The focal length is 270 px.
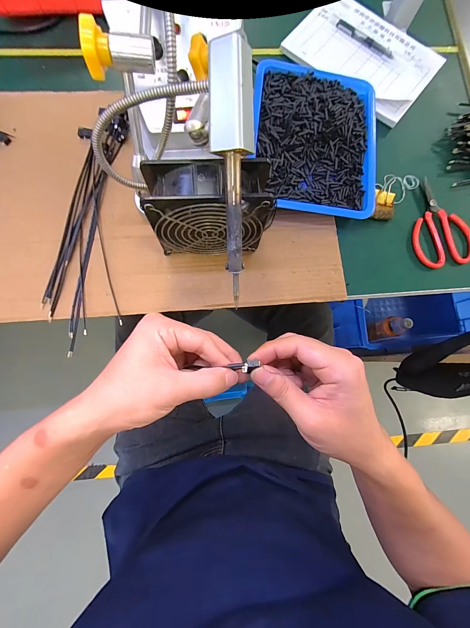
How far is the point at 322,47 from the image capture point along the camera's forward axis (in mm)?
409

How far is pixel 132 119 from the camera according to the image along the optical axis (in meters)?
0.260

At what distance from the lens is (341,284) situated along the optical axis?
35.2 cm

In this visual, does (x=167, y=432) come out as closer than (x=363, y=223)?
No

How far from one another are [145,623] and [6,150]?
0.545 m

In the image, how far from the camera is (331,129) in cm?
36.3

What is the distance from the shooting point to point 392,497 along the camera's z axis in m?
0.242

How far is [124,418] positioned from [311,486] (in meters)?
0.339

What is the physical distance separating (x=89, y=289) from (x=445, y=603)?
0.491 meters

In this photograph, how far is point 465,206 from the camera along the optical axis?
0.391 meters

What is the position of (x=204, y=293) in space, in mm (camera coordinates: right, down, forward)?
(-38, -25, 335)

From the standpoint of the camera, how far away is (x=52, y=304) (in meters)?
0.324

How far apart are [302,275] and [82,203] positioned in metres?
0.306

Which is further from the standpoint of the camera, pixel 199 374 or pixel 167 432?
pixel 167 432

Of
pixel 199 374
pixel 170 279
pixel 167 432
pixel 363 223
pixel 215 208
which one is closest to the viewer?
pixel 199 374

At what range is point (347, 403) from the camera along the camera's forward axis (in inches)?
8.40

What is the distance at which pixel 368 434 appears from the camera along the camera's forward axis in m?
0.217

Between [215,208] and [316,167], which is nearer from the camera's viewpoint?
[215,208]

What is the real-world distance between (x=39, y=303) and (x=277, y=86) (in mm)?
422

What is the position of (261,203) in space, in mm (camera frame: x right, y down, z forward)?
(24, -101, 244)

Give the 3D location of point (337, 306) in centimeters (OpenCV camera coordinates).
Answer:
(35.5, -2.6, 92.8)

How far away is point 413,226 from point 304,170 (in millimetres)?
171

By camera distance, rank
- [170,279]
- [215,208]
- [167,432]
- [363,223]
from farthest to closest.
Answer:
[167,432]
[363,223]
[170,279]
[215,208]
